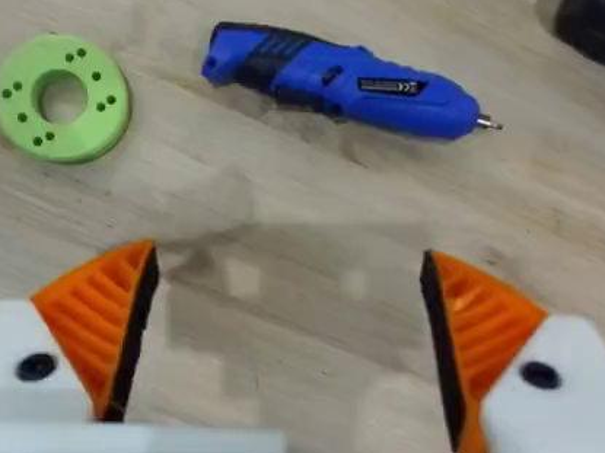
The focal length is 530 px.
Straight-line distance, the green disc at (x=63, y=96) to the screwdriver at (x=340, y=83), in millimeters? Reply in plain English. The green disc at (x=63, y=96) and the screwdriver at (x=340, y=83) are 197 mm apart.
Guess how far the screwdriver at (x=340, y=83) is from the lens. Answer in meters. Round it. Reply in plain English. The depth of the screwdriver at (x=340, y=83) is 0.37 m.
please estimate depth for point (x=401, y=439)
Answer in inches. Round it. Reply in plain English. Looking through the camera, point (x=401, y=439) is about 16 in away.
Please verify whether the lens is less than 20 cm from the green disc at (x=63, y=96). no
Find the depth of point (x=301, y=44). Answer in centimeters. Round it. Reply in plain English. Relative to the camera, point (x=301, y=44) sits at a depth of 37 cm.
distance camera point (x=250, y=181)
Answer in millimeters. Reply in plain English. The z-distance from the camera to point (x=250, y=181) is 400 mm.
